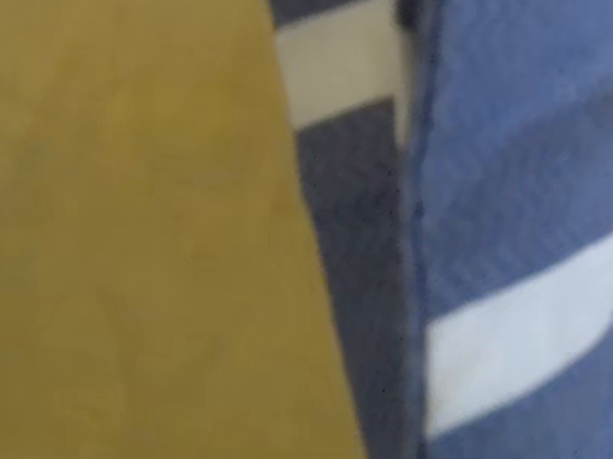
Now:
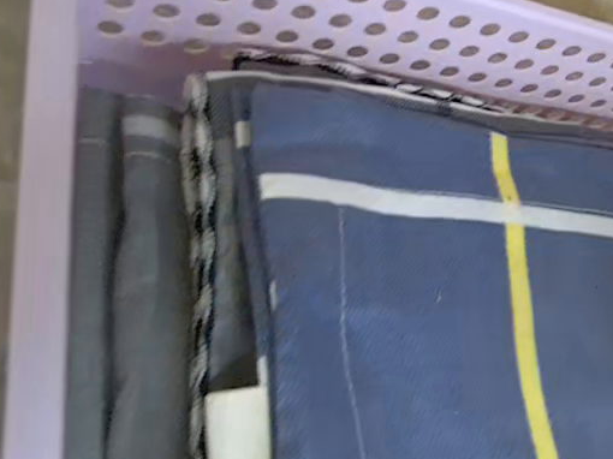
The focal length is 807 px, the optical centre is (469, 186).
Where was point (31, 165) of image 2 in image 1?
out of view
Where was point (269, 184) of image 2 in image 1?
out of view
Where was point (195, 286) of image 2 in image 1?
out of view
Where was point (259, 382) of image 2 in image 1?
out of view
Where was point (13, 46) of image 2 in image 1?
out of view
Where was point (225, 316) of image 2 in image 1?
out of view
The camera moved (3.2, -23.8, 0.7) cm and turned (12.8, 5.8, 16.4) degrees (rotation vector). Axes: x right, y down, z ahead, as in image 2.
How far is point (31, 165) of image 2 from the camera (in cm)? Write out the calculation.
Same point in image 1: out of view, so can't triangulate
Estimated depth: about 19.2 cm
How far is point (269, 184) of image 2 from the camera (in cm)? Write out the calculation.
Same point in image 1: out of view, so can't triangulate
Estimated depth: about 25.1 cm
